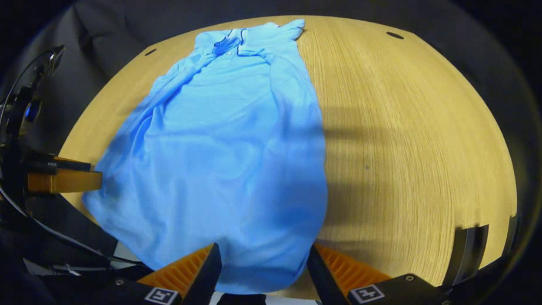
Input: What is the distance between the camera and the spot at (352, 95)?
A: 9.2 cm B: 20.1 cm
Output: B
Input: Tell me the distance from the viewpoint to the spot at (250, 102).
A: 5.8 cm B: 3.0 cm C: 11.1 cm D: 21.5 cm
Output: D
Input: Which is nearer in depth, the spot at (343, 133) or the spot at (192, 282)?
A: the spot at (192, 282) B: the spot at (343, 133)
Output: A
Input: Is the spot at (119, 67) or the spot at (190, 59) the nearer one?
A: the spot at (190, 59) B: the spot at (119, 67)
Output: A
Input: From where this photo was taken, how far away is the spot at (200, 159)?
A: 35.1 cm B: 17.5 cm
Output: B
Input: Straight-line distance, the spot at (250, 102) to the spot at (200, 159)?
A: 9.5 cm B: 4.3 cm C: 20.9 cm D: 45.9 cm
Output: A
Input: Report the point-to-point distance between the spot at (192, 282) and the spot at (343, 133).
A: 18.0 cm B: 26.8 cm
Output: A
